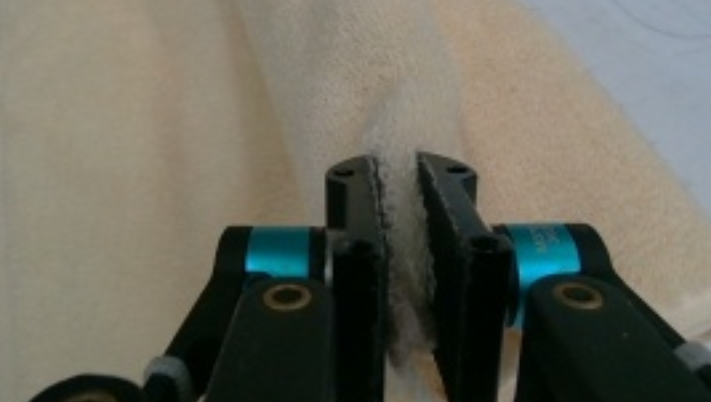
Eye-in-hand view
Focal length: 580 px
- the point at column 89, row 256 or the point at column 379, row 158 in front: point at column 379, row 158
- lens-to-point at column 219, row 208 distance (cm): 20.4
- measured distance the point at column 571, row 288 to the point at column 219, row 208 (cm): 15.0
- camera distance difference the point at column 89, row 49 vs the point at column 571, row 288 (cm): 17.0
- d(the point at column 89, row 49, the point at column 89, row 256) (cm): 10.1
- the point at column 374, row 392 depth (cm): 8.4
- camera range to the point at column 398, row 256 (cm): 11.0
